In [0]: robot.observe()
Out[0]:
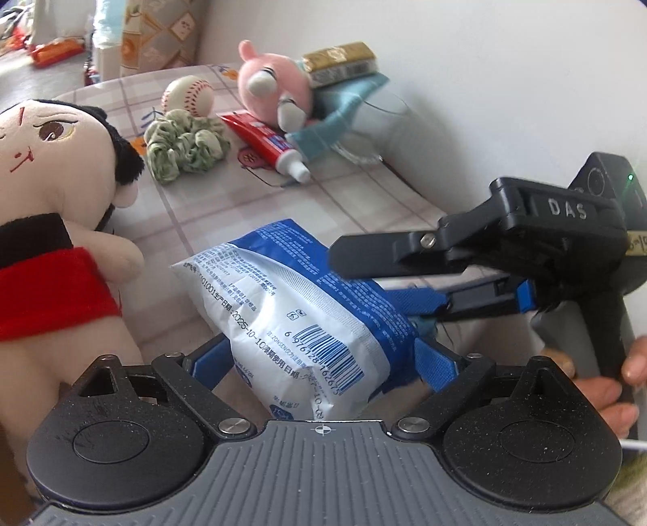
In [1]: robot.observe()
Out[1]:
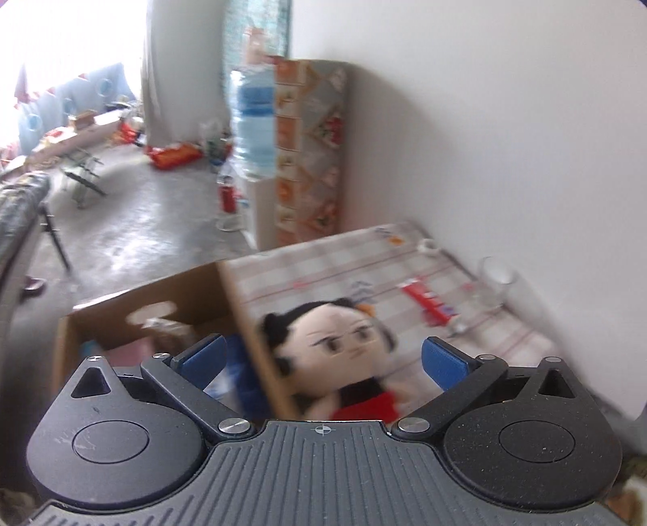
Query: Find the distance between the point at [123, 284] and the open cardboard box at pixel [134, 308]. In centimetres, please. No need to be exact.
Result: 88 centimetres
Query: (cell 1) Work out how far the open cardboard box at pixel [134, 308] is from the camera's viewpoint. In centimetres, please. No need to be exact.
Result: 38 centimetres
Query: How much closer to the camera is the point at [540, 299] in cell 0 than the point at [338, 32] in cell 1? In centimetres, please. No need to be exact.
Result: 59 centimetres
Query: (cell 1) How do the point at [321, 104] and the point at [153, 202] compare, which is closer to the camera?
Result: The point at [321, 104]
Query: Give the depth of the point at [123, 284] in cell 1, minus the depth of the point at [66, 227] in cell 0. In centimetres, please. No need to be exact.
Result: 95 centimetres
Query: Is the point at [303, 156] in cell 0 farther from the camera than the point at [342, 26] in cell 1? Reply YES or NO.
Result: NO
